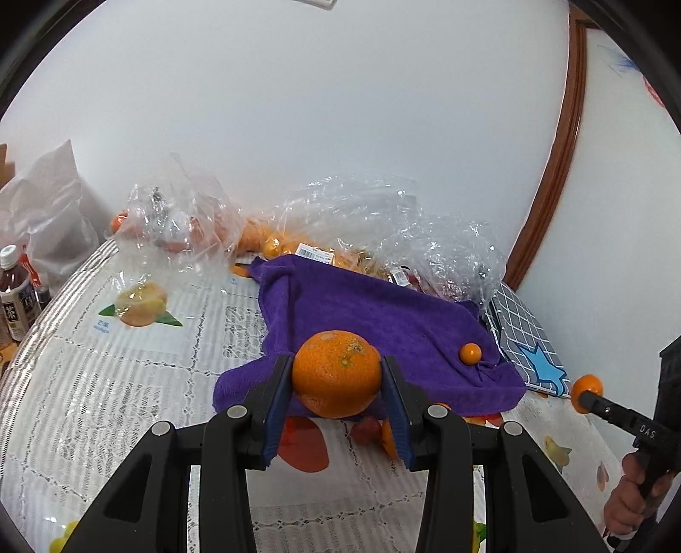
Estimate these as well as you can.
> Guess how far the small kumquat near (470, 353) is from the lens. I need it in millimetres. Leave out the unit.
326
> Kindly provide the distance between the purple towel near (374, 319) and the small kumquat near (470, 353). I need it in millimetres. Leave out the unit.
145
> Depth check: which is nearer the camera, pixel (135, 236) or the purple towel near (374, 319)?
pixel (135, 236)
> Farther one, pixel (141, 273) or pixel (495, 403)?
pixel (495, 403)
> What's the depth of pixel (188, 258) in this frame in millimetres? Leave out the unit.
271
